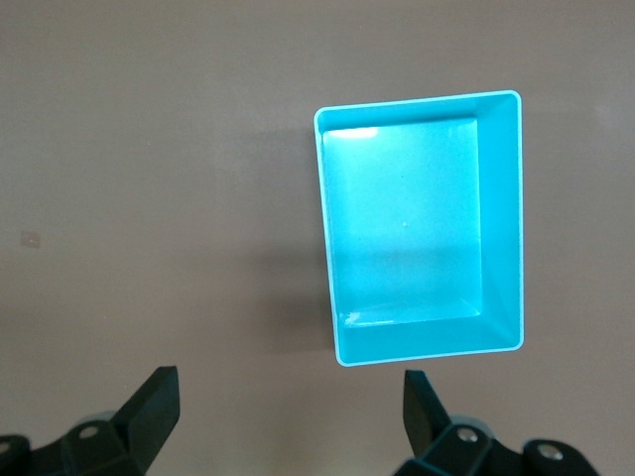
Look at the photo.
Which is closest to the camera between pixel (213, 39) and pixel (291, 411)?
pixel (213, 39)
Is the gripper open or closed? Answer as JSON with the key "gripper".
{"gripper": "open"}
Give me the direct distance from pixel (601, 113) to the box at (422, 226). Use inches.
roughly 11.7 inches
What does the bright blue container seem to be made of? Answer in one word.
Plastic
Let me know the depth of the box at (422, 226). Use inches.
roughly 22.1 inches
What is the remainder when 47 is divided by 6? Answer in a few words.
The remainder is 5.
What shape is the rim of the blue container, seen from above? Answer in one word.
Rectangle
